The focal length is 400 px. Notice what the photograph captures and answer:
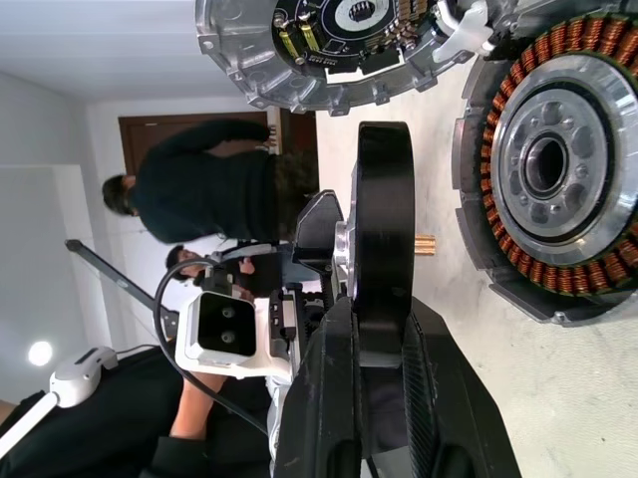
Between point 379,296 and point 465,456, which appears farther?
point 379,296

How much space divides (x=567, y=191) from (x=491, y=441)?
0.065 meters

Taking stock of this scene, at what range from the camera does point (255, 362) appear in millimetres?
210

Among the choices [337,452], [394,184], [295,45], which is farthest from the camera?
[295,45]

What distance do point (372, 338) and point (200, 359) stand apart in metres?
0.142

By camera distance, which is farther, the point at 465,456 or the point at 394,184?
the point at 394,184

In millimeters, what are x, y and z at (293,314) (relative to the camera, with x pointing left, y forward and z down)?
(12, 219, 42)

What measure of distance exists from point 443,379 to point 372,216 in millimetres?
35

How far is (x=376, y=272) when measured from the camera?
8.7 cm

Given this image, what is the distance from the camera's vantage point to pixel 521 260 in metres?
0.108

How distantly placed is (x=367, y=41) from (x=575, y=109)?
60 millimetres

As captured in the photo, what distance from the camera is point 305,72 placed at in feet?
0.399

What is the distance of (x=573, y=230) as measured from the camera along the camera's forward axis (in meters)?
0.095

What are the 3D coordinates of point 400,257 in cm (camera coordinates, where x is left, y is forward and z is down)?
(-1.9, 8.7, 0.4)

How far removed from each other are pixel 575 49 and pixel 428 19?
0.041 m

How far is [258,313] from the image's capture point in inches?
8.79

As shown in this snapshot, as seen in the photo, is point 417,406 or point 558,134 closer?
point 417,406

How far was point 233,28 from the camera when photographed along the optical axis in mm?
104

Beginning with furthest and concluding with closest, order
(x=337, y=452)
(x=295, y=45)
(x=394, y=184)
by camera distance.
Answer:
(x=295, y=45) > (x=394, y=184) > (x=337, y=452)

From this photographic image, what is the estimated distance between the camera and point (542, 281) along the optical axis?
10.4cm

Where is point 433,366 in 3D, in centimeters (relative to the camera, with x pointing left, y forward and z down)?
(-2.1, 7.1, 2.3)

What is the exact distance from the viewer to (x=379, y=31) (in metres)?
0.116
